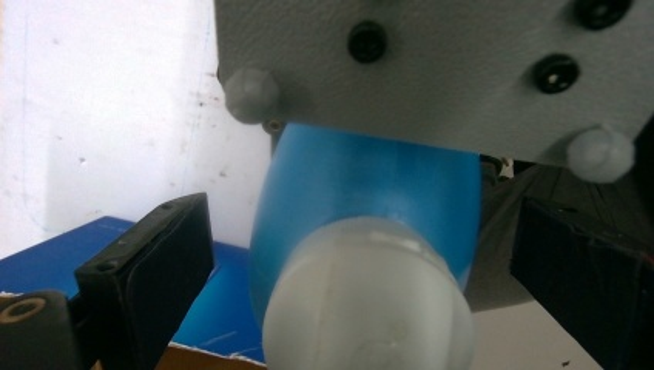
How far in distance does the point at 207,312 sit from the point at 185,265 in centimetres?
18.7

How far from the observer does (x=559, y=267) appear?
0.311 feet

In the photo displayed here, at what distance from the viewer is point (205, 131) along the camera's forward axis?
13.97 inches

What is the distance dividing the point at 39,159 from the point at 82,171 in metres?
0.048

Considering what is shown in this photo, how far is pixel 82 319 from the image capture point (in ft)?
0.240

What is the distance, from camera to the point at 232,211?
375 mm

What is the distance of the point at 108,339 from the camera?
3.02 inches

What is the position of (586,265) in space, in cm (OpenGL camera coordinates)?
(6.7, -2.1, -8.5)

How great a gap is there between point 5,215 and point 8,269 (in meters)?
0.186

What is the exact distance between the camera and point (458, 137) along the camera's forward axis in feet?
0.176

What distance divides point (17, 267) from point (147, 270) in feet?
0.877

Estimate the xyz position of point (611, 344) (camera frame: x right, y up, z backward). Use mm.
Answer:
(69, -38, -80)

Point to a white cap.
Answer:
[367,301]

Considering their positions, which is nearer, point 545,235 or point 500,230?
point 545,235

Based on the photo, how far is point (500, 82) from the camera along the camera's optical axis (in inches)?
1.82

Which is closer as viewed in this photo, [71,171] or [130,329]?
[130,329]

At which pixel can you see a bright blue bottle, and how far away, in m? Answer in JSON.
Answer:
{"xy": [370, 191], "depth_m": 0.090}

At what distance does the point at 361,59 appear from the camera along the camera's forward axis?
0.046 metres

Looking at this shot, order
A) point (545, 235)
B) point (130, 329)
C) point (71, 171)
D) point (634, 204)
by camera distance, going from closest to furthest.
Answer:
point (130, 329) < point (545, 235) < point (71, 171) < point (634, 204)
